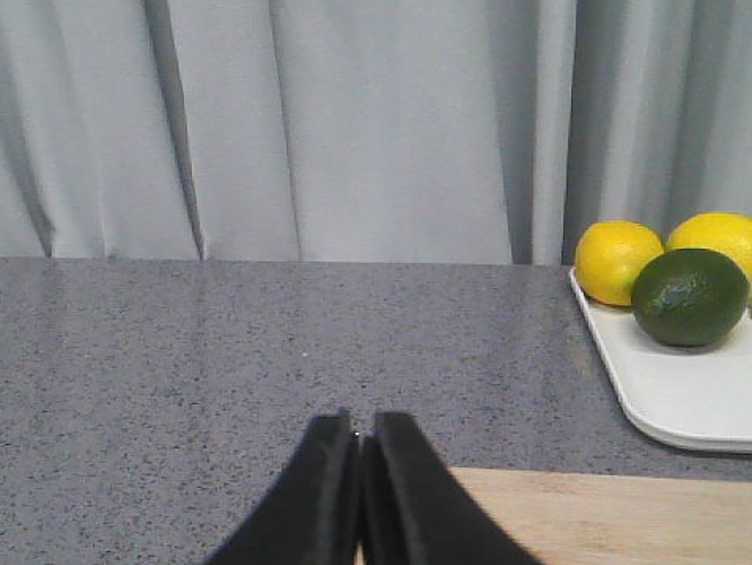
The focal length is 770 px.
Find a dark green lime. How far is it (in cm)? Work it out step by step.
Position in the image: (689, 295)
Opposite edges: (690, 249), (690, 345)
Size in the image = 345 - 249 = 96 px
Actual size: about 6.4 cm
Depth = focal length * actual size / size in the image = 770 * 6.4 / 96 = 51.3 cm
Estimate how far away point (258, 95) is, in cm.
64.1
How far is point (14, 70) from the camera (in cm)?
64.1
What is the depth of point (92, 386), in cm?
49.6
